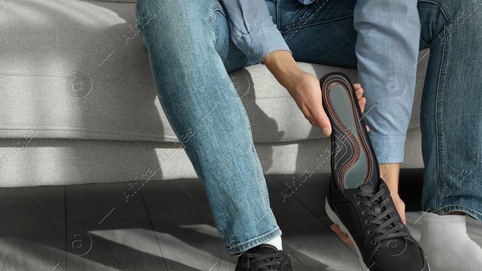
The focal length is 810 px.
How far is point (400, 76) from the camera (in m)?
1.602
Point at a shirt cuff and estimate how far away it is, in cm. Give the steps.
Location: (262, 44)
Opposite edges: (241, 51), (282, 37)
Span in the image = √((282 - 241)² + (51 - 37)²) = 43 px
True span ≈ 8.2 cm
Depth = focal length · true span / span in the image = 810 · 8.2 / 43 = 154.5 cm
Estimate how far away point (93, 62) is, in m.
1.610
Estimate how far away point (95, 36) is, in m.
1.631
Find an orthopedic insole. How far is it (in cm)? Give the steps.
Location: (347, 134)
Opposite edges: (333, 72), (358, 186)
Span in the image = √((358 - 333)² + (186 - 72)²) = 117 px
True span ≈ 22.0 cm
Depth = focal length · true span / span in the image = 810 · 22.0 / 117 = 152.3 cm
